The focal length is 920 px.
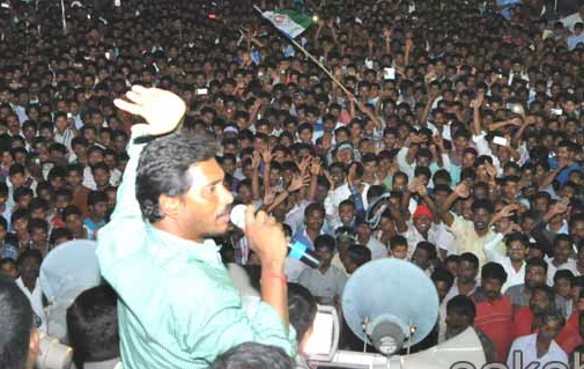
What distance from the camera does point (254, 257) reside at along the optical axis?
17.2 feet

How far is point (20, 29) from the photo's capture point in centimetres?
1057

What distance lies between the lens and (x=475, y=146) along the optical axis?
24.1ft

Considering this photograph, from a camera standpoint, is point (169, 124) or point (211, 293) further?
point (169, 124)

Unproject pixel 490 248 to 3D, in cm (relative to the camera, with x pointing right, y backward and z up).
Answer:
(121, -564, -39)

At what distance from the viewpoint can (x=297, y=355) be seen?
2.41m

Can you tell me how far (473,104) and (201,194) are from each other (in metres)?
5.94

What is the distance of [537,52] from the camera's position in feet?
31.5

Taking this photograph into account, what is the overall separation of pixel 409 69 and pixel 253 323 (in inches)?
283

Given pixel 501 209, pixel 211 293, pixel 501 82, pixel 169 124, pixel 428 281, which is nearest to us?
pixel 211 293

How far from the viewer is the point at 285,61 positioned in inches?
365

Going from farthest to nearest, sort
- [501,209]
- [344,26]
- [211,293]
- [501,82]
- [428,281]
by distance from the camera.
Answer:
[344,26] > [501,82] > [501,209] > [428,281] > [211,293]

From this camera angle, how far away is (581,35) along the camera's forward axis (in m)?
11.3

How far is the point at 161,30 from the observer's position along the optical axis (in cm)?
1047

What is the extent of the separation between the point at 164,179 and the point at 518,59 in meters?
8.02

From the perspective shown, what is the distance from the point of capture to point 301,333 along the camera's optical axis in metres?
2.49

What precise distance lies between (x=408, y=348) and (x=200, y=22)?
28.2 ft

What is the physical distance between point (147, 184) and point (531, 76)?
741 cm

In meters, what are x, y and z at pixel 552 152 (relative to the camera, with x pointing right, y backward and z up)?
(1.99, -7.06, 0.25)

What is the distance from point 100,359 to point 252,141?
4374 millimetres

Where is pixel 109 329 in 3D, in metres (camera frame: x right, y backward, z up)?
(-0.52, -2.63, -0.41)

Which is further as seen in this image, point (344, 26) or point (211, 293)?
point (344, 26)

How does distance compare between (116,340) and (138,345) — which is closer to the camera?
(138,345)
